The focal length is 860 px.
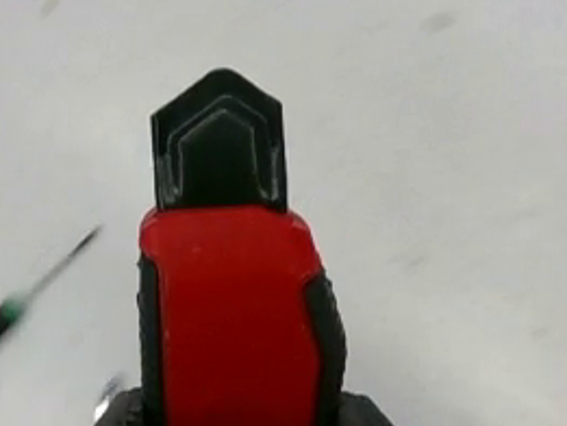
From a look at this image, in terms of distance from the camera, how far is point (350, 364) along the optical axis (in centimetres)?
37.2

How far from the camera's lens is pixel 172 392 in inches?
5.06

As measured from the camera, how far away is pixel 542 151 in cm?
38.0

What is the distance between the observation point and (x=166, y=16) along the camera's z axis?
0.415 m

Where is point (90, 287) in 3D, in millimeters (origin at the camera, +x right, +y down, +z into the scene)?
(-90, 35, 393)

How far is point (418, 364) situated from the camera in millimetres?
368

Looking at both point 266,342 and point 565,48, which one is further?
point 565,48

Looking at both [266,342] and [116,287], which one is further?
[116,287]

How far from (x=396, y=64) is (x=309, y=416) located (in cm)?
28.7

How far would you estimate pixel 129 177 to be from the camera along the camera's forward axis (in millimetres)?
401

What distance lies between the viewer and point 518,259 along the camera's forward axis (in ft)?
1.220

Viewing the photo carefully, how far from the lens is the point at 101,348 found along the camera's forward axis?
0.386 m

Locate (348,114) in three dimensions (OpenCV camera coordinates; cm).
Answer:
(2.9, -4.4, 39.4)

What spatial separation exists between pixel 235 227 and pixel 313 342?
0.021 meters

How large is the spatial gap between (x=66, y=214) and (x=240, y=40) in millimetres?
115

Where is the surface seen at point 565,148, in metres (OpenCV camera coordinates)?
(0.122, -0.027, 0.379)

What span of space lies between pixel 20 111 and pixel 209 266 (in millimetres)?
314

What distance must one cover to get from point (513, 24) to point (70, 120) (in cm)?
20.9

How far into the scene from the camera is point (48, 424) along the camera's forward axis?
0.382 m

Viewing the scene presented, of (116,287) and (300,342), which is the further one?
(116,287)

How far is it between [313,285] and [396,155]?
26.2 centimetres
